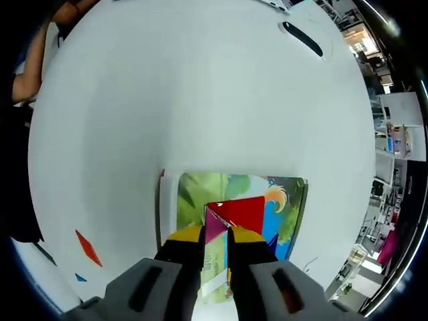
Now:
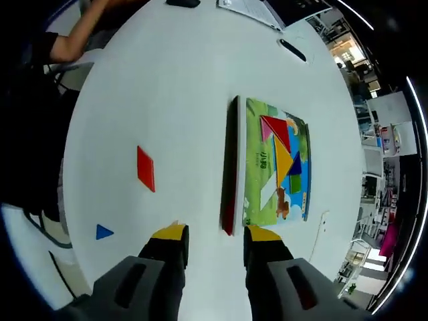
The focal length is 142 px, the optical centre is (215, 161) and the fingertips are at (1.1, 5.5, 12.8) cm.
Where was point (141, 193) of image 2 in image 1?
[93, 266]
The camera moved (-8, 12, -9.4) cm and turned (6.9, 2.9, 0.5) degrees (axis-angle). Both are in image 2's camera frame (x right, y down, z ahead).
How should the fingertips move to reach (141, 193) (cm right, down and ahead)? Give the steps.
In image 1: (93, 266)
Lens distortion: too large to triangulate
Depth by eye: about 16.6 cm
Right of the camera: about -9.9 cm
Down from the camera: about 4.3 cm
Offset = (right, down, depth) - fingertips = (-9.9, 4.3, 16.6) - (1.1, 5.5, 12.8) = (-11.0, -1.2, 3.8) cm
Between the fingers? no
